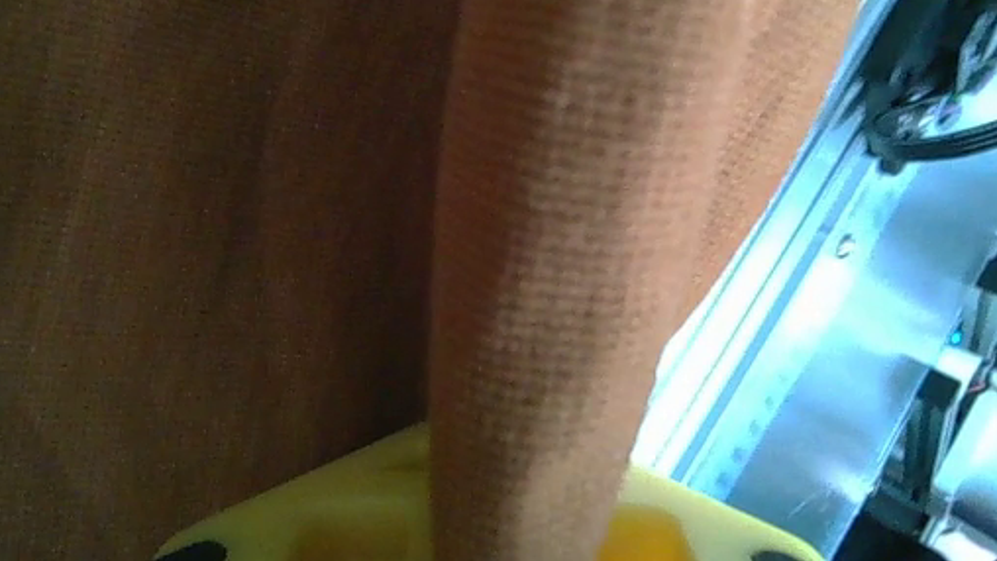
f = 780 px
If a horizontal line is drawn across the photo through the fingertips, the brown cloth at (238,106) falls above it.
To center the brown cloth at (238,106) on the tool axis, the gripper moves 2.9 centimetres left and 4.2 centimetres up.
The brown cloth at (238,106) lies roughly 5.2 centimetres from the fingertips.
